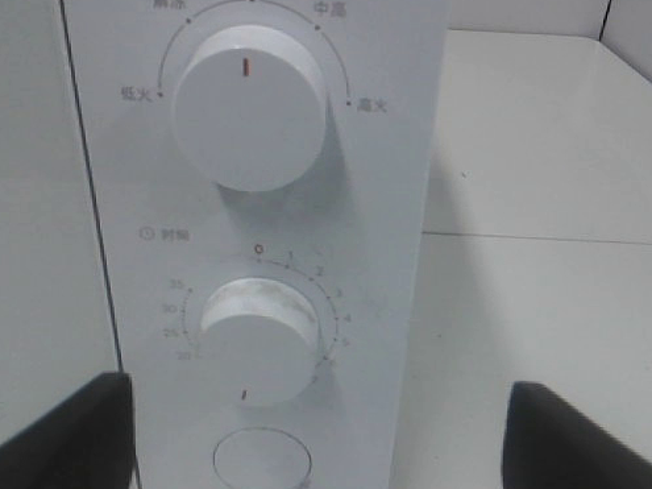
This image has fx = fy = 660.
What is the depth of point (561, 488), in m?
0.100
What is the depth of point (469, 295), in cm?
40.5
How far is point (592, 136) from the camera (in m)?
0.634
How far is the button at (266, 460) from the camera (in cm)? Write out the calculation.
Actual size ≈ 3.4 cm
Edge pixels: (213, 456), (310, 464)
Size in the image = √((310 − 213)² + (464 − 456)²) = 97 px
Depth = focal length × actual size / size in the image = 660 × 3.4 / 97 = 23.1 cm
